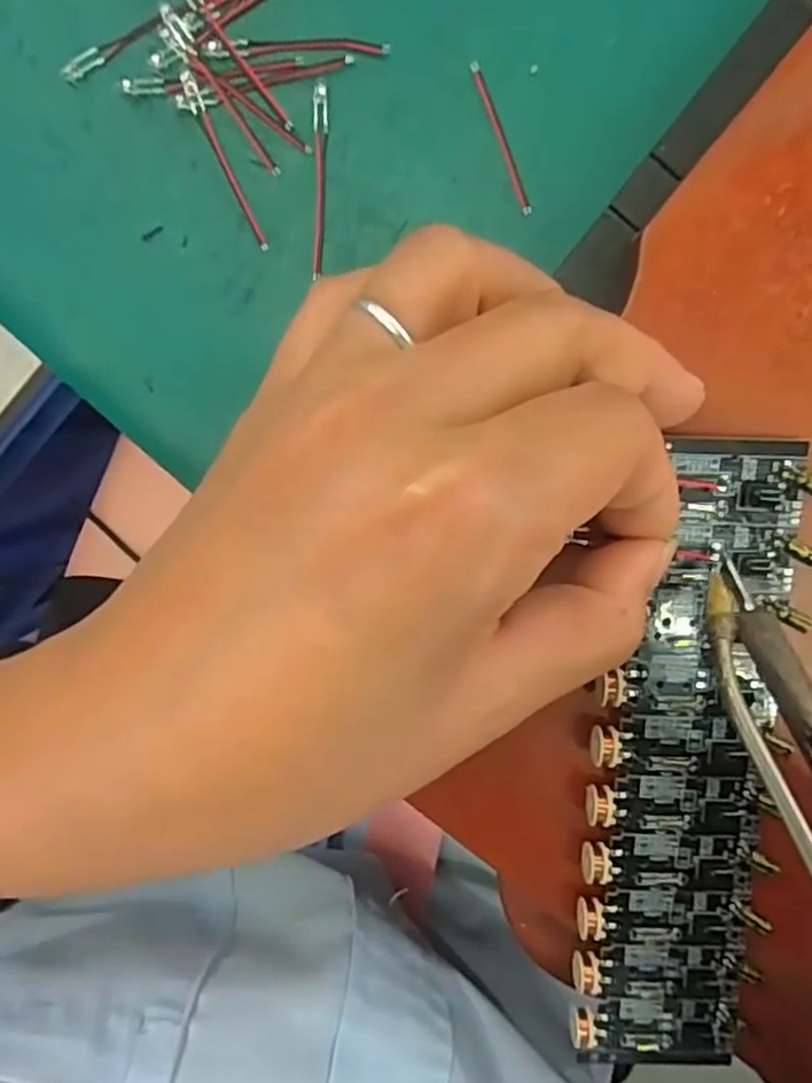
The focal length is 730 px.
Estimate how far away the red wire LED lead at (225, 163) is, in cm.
19.9
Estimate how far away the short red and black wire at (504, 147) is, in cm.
19.3
